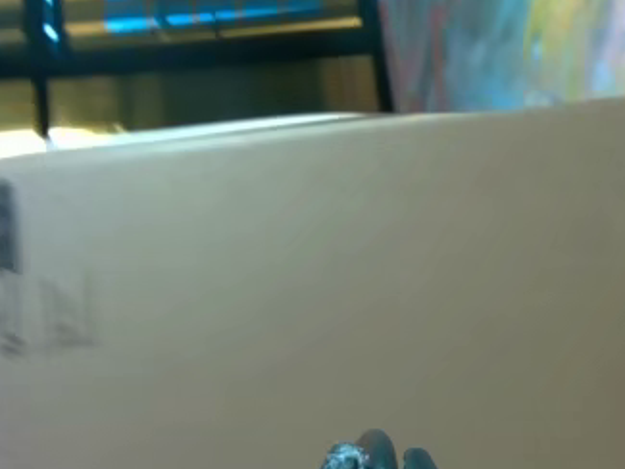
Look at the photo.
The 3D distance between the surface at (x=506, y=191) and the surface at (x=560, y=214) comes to 5 cm.
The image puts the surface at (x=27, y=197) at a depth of 48 cm.
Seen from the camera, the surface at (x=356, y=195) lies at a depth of 48 cm.
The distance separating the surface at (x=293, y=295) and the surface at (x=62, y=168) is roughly 19 cm.
